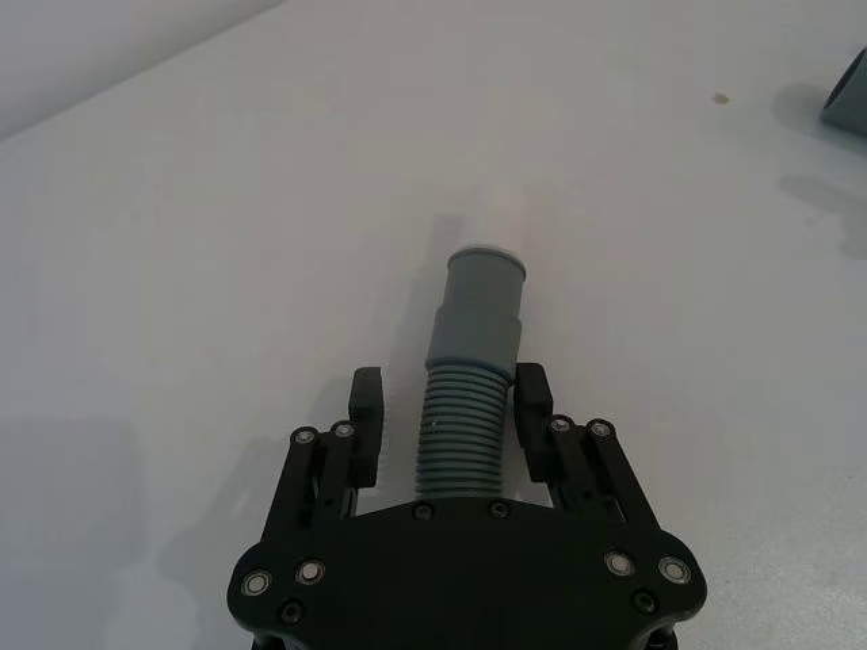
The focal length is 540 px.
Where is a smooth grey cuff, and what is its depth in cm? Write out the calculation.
Position in the image: (484, 290)
Opposite edges: (440, 303), (519, 316)
Size in the image = sqrt((519 - 440)^2 + (316 - 303)^2) = 80 px
True size ≈ 2.5 cm
Distance = focal length * true size / size in the image = 540 * 2.5 / 80 = 16.9 cm
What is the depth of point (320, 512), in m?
0.125
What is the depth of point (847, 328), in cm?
18.9
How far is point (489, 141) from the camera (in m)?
0.219
